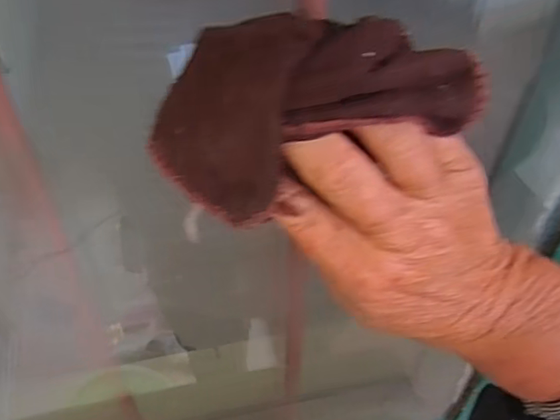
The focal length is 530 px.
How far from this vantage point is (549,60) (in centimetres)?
35.8

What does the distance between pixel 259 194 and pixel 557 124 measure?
0.223 m

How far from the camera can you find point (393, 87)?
21.6 centimetres

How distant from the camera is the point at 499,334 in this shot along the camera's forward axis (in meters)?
0.272

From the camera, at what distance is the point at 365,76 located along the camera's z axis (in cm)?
20.9

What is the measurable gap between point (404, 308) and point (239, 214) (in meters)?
0.091

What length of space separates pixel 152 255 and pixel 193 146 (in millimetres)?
819

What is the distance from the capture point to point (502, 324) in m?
0.271

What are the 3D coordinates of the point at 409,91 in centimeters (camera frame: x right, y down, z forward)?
(4.7, -4.3, 21.9)

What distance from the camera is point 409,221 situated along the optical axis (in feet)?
0.785

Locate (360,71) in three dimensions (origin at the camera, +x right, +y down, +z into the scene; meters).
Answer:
(0.028, -0.048, 0.208)

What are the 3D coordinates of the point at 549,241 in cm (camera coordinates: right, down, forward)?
(17.8, 2.4, 38.3)

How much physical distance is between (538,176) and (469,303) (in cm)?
15.1

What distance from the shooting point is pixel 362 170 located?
227 mm

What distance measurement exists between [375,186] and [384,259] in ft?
0.108

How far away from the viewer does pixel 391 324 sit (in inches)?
10.38

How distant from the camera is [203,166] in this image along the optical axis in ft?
0.749
